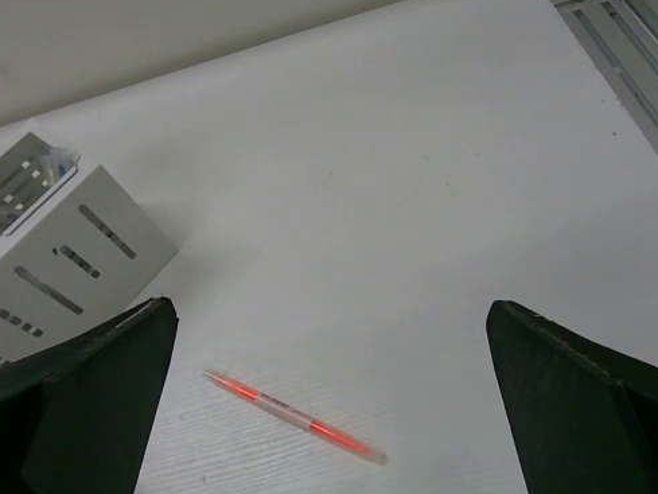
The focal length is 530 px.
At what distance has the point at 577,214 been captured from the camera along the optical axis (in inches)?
16.39

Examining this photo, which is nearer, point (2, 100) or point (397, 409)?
point (397, 409)

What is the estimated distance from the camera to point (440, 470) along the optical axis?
0.343 metres

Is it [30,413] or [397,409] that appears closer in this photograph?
[30,413]

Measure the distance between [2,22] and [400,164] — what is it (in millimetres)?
462

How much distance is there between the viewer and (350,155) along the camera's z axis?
50.4 cm

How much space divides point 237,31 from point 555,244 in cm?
43.4

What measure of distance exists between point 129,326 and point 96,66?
0.606m

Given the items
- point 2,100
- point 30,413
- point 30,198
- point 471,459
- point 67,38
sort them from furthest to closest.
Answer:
point 2,100, point 67,38, point 30,198, point 471,459, point 30,413

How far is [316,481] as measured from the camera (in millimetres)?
358

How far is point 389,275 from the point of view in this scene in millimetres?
427

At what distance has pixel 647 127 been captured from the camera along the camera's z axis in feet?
1.525

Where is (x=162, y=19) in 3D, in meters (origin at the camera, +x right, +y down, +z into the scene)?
(-0.189, -0.258, 0.593)

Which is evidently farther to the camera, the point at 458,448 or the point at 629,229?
the point at 629,229

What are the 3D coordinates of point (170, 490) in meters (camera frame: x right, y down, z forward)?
(-0.113, 0.173, 0.378)

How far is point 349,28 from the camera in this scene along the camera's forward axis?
60.4 cm

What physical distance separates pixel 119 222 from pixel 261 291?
128mm

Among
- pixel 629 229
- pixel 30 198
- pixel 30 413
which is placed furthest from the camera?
pixel 30 198

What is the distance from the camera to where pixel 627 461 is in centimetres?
7.8

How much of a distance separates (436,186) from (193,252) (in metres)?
0.228

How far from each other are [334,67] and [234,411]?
372 millimetres

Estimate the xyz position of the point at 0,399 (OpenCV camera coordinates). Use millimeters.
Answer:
(-48, 22, 77)

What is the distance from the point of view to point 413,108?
0.518 meters
